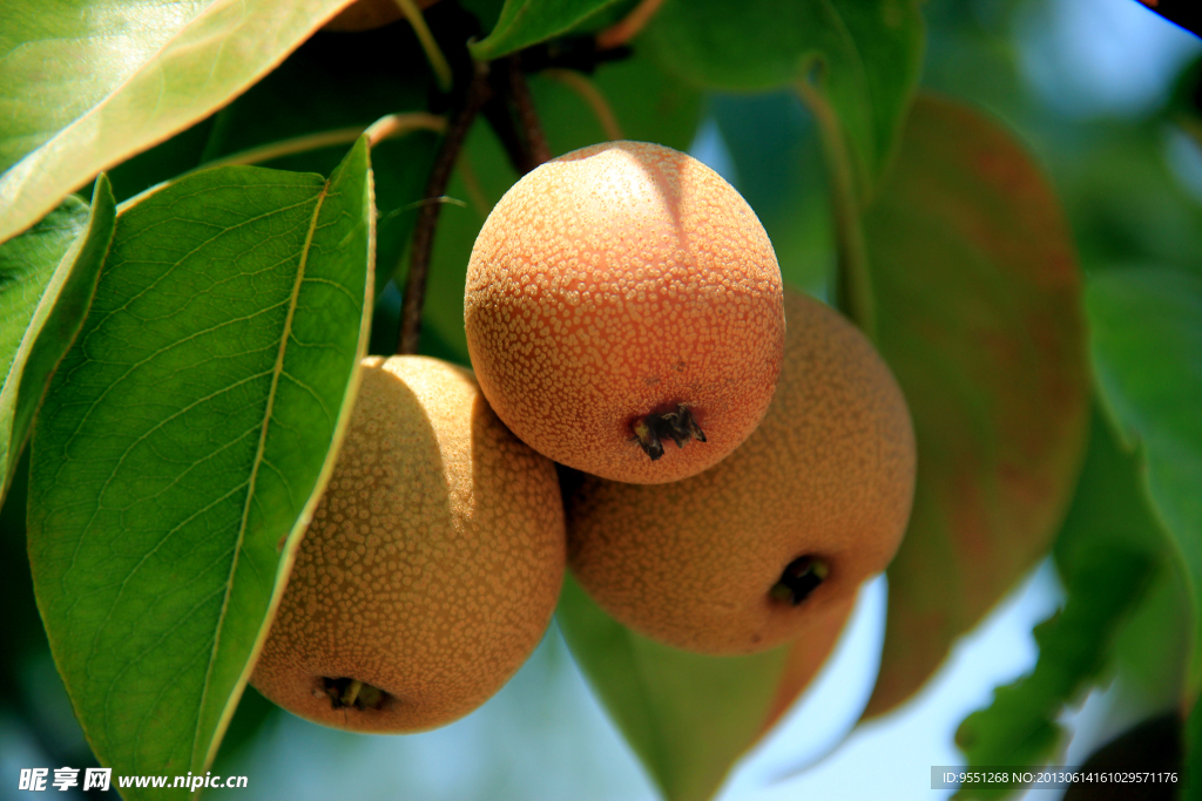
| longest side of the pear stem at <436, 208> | 5.3 centimetres |
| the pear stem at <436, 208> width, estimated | 0.3 centimetres |
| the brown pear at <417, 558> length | 5.5 centimetres |
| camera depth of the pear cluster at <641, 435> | 22.3 centimetres |
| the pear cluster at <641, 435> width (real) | 10.3 centimetres |
